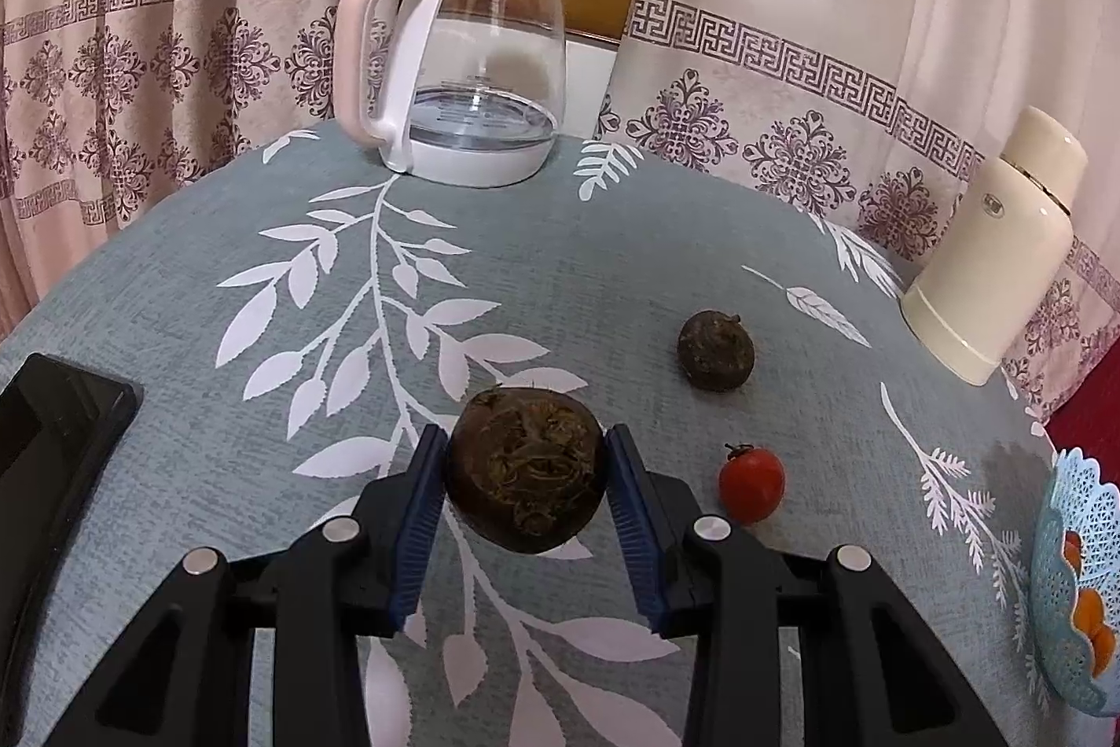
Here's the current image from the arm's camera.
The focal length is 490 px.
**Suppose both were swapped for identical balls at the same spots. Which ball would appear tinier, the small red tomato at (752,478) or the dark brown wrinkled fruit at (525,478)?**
The small red tomato

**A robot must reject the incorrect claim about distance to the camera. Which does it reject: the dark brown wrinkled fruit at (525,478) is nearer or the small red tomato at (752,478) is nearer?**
The small red tomato is nearer

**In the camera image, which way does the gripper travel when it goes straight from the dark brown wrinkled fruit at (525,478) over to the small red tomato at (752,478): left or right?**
Right

